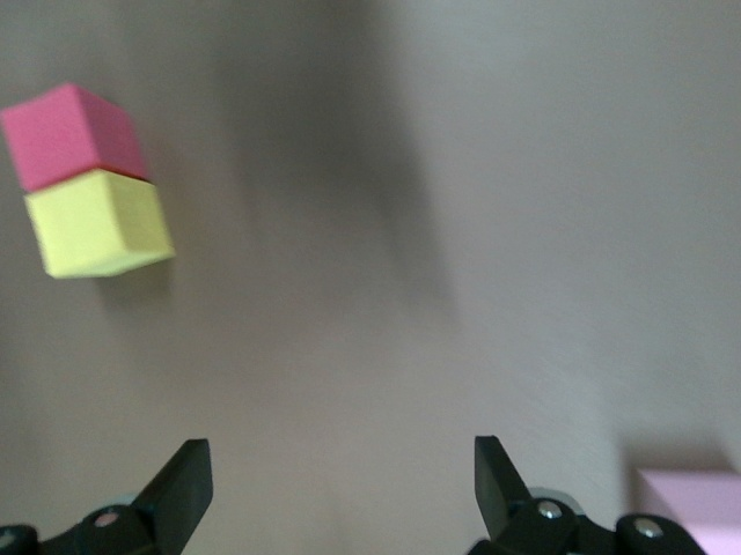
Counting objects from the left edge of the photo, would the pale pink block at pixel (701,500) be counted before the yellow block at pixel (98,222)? No
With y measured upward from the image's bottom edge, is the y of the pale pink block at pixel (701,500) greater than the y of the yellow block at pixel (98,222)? No
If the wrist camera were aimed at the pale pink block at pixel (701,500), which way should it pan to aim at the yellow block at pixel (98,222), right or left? Left
